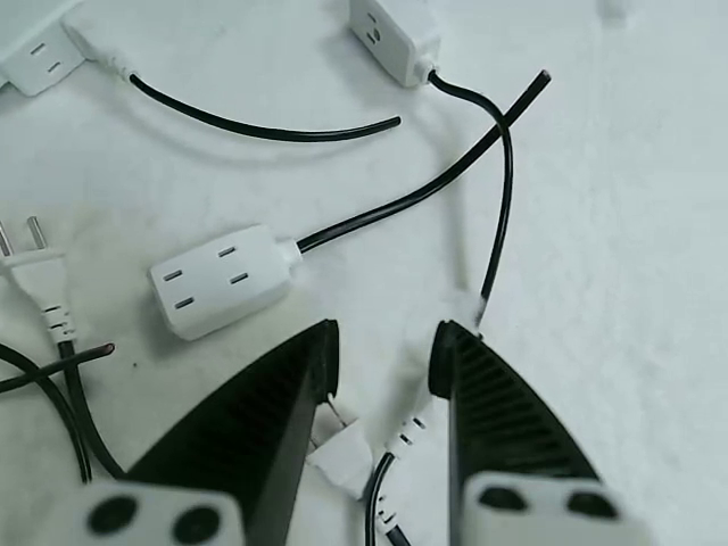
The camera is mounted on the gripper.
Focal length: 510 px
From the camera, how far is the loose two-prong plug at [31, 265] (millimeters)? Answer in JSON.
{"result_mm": 196}
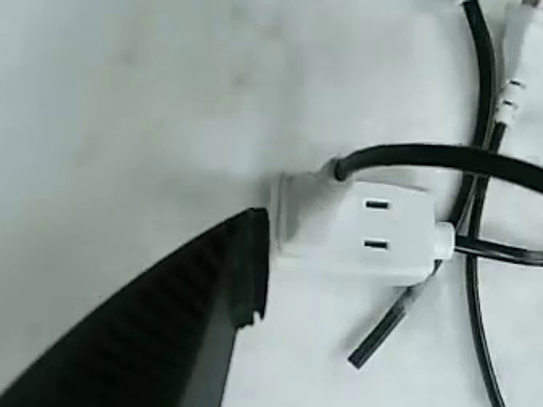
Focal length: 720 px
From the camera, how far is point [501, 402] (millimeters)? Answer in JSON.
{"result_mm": 221}
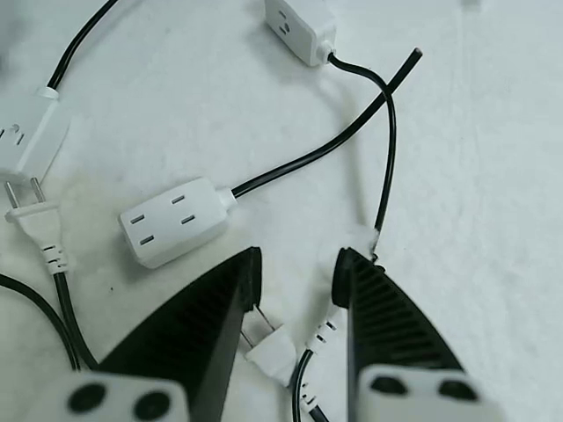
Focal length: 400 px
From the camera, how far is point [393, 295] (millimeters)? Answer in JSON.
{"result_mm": 113}
